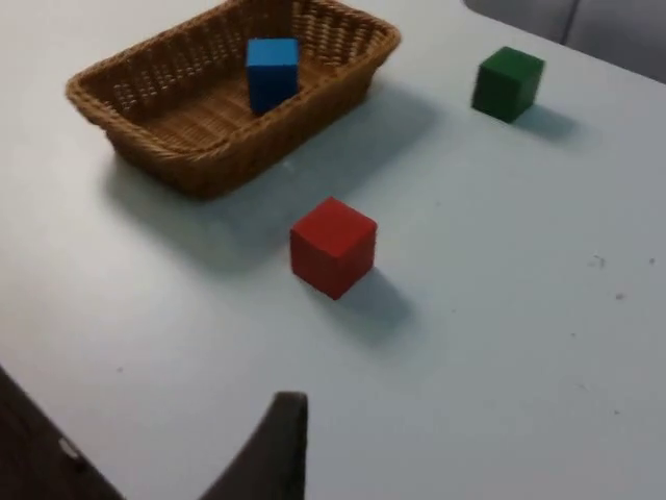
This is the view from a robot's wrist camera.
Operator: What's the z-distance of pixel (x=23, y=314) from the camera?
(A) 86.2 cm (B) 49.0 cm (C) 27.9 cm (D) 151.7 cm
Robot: (B) 49.0 cm
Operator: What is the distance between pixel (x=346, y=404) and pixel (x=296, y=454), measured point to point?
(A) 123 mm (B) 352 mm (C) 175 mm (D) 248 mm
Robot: (B) 352 mm
